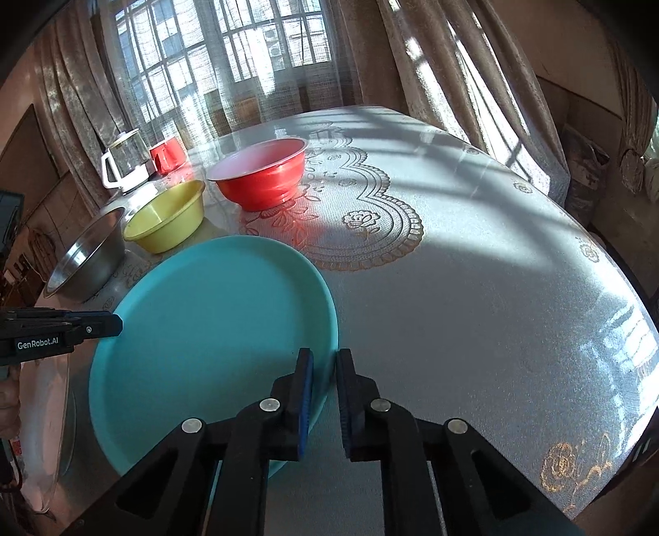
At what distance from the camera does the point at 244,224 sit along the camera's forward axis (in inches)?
9.66

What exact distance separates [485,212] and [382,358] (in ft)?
0.579

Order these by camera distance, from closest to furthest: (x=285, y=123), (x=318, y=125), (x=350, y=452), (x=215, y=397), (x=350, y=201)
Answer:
1. (x=350, y=452)
2. (x=215, y=397)
3. (x=350, y=201)
4. (x=318, y=125)
5. (x=285, y=123)

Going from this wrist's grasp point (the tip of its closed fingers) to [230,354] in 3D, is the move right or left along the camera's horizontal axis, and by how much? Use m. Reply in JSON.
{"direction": "left", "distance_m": 0.058}

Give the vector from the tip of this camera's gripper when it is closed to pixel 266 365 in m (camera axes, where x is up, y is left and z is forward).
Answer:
(-0.006, 0.033, 0.005)

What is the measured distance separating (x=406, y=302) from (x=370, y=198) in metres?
0.130

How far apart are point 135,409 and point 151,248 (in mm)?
175

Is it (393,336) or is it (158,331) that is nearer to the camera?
(393,336)

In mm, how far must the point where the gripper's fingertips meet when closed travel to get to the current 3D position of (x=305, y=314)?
32

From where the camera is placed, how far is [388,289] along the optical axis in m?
0.159

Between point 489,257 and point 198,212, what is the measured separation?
0.928ft

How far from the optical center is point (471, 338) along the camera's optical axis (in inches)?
4.93

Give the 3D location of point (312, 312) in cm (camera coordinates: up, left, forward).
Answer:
(-1.4, 0.6, 14.8)

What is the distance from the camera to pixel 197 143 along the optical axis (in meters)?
0.863

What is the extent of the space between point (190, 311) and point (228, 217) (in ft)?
0.436

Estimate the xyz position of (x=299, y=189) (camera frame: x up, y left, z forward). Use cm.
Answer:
(11.4, 2.8, 27.6)

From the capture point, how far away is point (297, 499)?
0.282 feet

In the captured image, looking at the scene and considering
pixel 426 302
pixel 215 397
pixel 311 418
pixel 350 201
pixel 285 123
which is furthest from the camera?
pixel 285 123

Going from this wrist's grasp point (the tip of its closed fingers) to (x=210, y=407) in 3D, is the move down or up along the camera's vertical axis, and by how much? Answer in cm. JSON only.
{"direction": "down", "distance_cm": 3.1}

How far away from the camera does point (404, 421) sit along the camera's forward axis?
6.8 centimetres

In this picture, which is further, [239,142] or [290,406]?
[239,142]

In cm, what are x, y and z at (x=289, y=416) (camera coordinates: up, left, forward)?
(-4.1, 1.1, 7.4)

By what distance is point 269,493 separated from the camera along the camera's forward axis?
8.9 cm

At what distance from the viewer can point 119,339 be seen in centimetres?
16.4

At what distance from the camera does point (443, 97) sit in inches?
23.51

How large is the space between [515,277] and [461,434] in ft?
0.458
